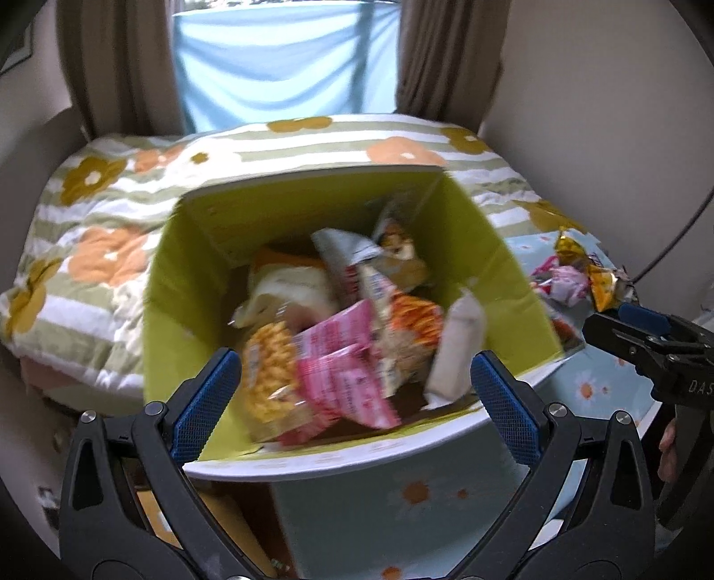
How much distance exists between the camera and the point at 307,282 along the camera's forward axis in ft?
0.871

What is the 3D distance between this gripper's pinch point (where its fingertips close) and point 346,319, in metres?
0.099

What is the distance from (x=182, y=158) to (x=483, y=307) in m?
1.032

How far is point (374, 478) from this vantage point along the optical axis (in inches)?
7.89

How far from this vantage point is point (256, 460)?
0.144 meters

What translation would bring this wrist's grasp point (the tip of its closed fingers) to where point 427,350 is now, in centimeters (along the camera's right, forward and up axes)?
(5.8, 8.6, -2.8)

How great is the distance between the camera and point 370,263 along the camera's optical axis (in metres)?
0.262

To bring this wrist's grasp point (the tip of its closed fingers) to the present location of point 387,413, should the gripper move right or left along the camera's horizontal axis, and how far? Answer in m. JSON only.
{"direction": "right", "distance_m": 0.024}

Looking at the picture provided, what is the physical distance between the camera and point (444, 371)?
20.8 centimetres

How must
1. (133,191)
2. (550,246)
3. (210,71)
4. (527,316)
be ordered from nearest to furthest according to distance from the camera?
(527,316) → (550,246) → (133,191) → (210,71)

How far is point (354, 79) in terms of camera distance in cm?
114.1

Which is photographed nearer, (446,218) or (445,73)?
(446,218)

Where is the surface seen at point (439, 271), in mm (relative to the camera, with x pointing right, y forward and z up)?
(100, 326, 4)

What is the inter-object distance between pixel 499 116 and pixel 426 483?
1470 mm

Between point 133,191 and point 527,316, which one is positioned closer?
point 527,316

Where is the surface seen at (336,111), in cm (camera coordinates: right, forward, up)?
(-10.8, 124.4, 84.7)

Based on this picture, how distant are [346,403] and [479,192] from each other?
855 millimetres

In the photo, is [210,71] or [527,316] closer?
[527,316]

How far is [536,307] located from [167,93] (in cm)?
143.3

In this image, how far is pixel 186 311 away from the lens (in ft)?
0.712

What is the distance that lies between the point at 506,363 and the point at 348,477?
0.187m

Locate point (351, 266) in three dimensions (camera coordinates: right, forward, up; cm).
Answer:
(-0.5, 26.1, 0.8)

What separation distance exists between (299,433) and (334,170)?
0.835ft

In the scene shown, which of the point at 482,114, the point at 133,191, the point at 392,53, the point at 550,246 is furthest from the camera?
the point at 482,114

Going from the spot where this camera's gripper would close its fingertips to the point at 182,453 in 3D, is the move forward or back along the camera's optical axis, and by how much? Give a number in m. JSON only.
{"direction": "back", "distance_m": 0.075}

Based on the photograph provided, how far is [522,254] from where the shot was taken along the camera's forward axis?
408mm

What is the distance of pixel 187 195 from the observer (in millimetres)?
229
